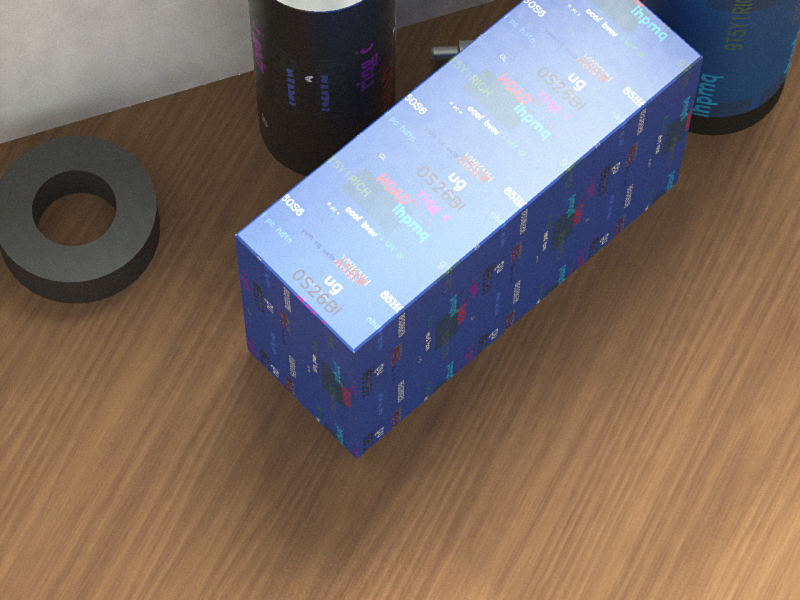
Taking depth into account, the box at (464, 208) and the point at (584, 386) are 11.2 centimetres apart.
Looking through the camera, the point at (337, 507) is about 102.1 centimetres away.
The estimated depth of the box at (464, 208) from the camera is 96.2 centimetres.
